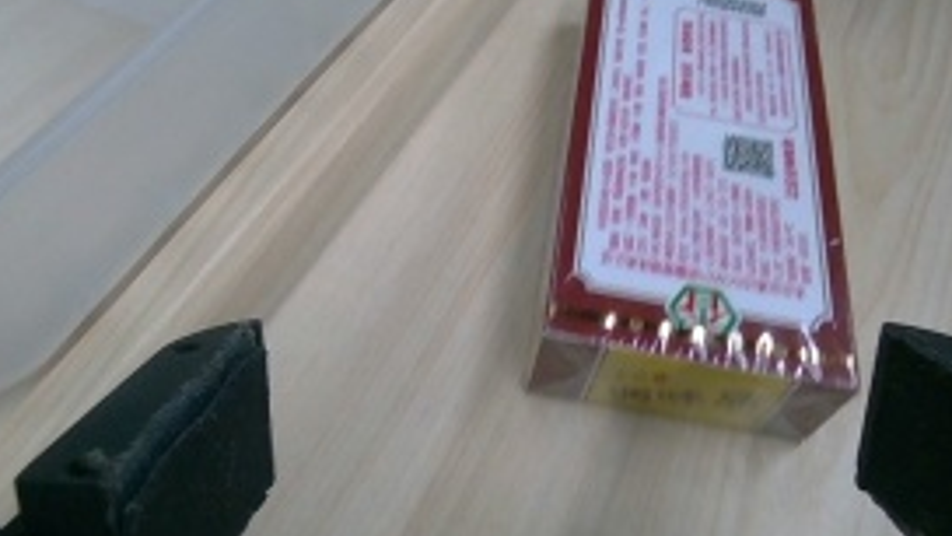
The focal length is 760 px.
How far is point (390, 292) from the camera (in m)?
0.166
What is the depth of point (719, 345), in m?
0.139
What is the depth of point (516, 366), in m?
0.160
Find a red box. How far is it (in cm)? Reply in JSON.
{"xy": [698, 194], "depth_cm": 15.7}
